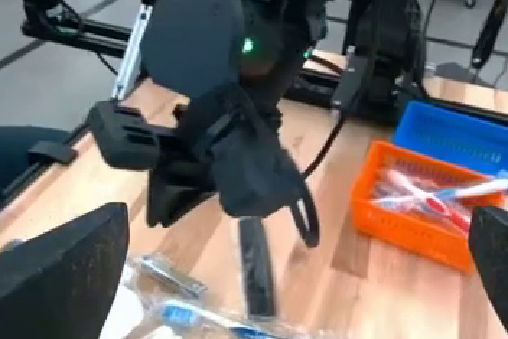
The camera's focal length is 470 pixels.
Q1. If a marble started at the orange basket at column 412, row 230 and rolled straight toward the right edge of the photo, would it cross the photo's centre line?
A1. no

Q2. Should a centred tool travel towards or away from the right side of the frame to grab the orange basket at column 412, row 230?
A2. towards

